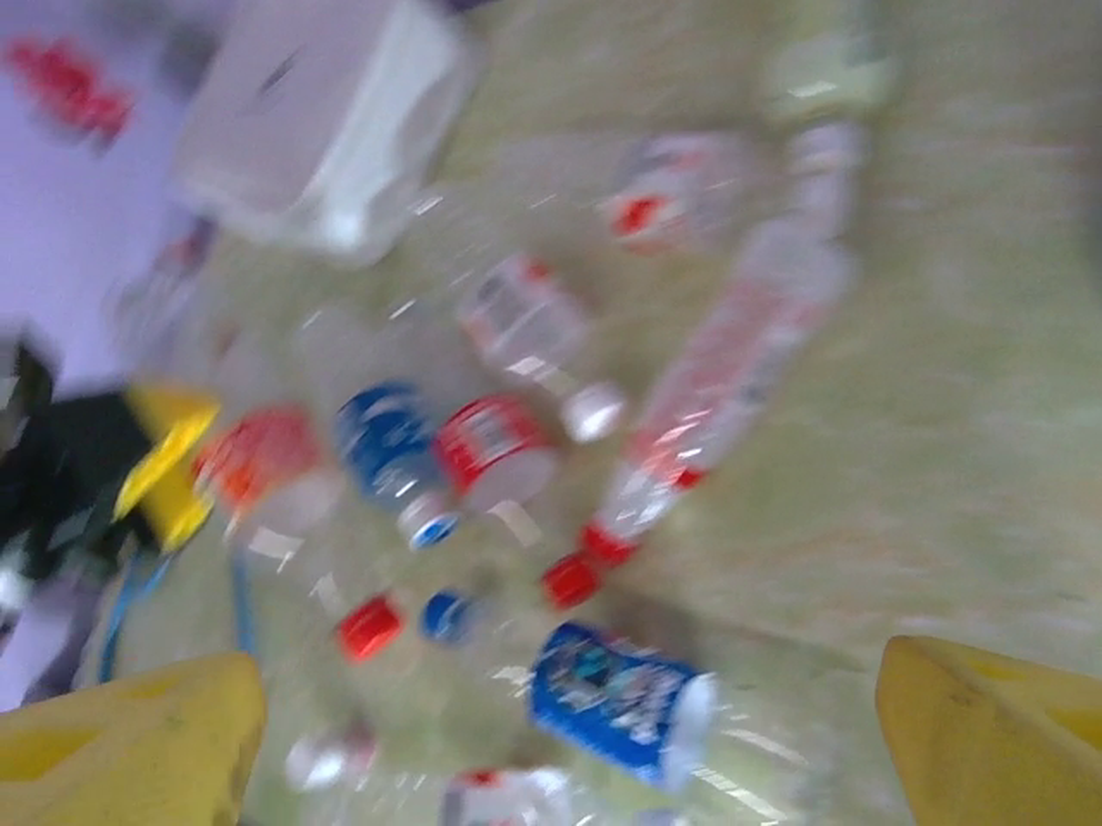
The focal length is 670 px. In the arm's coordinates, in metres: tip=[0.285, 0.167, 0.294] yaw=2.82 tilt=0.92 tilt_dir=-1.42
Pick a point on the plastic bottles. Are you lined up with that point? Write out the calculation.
Plastic bottles: at (517, 431)
Spot straight below the gripper: (871, 659)
Gap right in the image ≈ -0.165 m
Gap up in the image ≈ 0.133 m
Image right, in the arm's axes = (cos(yaw), sin(yaw)) = (cos(2.82), sin(2.82)) = (-0.949, 0.316)
Image up, in the arm's axes = (-sin(yaw), cos(yaw)) = (-0.316, -0.949)
Move = gap right × image right + gap up × image up = -0.165 × (-0.949, 0.316) + 0.133 × (-0.316, -0.949) = (0.115, -0.178) m
Goal = tip + move = (0.285, 0.167) + (0.115, -0.178) = (0.400, -0.011) m
Length of the move = √(0.115² + (-0.178)²) = 0.212 m
Lined up (within 0.02 m)? 0.212 ≥ 0.02, so no
